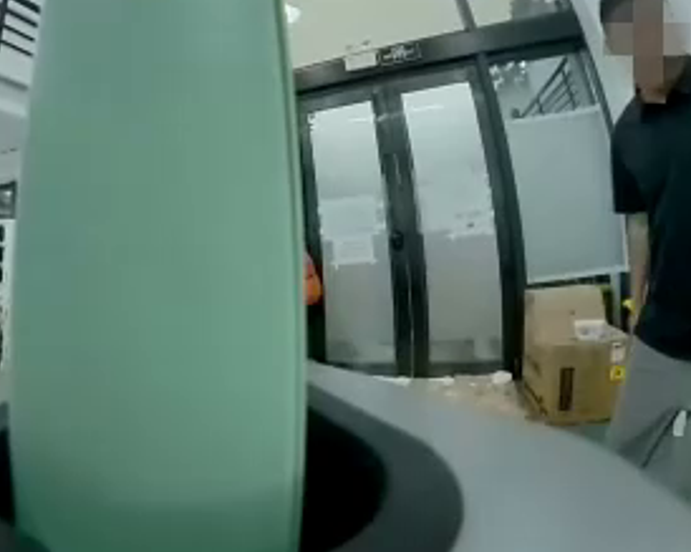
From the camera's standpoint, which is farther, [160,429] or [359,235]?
[359,235]

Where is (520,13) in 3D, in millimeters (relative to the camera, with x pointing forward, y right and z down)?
(2645, 1530, -1882)

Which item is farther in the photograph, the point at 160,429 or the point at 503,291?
the point at 503,291

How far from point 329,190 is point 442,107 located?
3.466 feet

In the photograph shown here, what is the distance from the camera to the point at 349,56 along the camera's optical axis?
275.7 cm

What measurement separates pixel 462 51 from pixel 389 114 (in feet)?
2.408

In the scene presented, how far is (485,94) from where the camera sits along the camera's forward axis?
8.919ft

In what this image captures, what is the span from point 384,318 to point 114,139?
2943mm

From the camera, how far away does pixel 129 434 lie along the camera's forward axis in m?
0.089

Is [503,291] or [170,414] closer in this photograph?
[170,414]

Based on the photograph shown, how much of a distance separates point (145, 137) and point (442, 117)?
3.025 meters

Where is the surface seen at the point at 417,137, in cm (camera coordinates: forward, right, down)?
(282.8, 57.1, -98.9)

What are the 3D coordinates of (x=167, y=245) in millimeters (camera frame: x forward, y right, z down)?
(87, -43, -6)

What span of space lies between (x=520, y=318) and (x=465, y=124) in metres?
1.386

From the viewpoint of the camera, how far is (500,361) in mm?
2884

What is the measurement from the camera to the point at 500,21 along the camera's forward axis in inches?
104.71

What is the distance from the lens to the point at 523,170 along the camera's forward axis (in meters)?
2.751

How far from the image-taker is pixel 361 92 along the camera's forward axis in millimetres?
2850

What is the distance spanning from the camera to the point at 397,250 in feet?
9.575

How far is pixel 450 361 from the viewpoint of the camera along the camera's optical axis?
9.619ft

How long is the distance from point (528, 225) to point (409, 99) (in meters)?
1.232
